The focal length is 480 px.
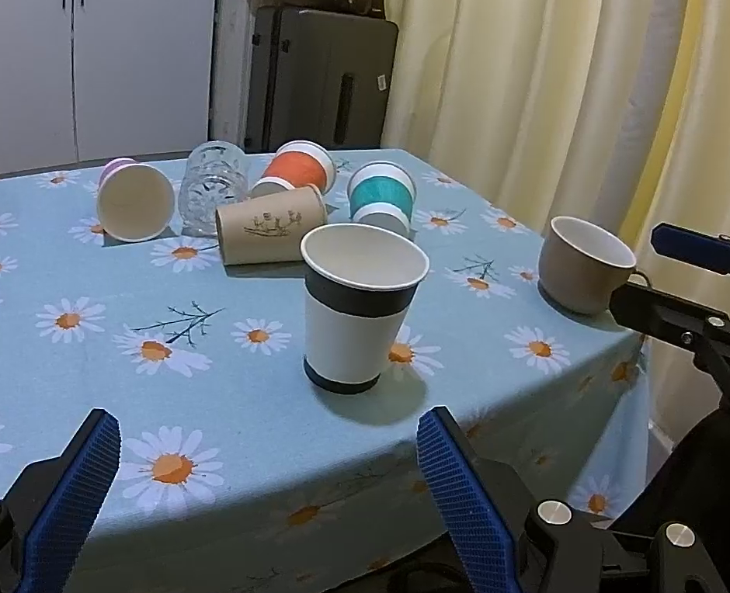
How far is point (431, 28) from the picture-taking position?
1238 mm

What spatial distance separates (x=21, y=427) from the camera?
21.9 cm

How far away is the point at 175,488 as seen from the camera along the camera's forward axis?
0.221 m

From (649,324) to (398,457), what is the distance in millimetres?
174

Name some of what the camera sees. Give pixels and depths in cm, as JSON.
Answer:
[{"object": "tabletop", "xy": [22, 332], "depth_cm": 27.9}, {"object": "upright cup", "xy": [359, 309], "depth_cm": 26.4}]

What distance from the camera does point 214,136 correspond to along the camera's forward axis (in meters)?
1.688

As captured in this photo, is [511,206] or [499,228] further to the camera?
[511,206]

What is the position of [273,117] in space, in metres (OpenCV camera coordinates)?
(-0.261, -0.542, 1.362)

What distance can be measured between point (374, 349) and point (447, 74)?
117.6cm

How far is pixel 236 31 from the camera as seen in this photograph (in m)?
1.409

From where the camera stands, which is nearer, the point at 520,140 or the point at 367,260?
the point at 367,260

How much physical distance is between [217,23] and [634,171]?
4.691 feet

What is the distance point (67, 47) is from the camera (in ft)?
3.956

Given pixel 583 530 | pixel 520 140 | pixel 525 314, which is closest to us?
pixel 583 530

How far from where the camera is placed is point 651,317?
0.564 feet

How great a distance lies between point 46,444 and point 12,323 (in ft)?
0.409

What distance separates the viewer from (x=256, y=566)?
0.286 meters

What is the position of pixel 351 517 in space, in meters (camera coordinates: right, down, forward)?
(-0.004, 0.152, 0.308)
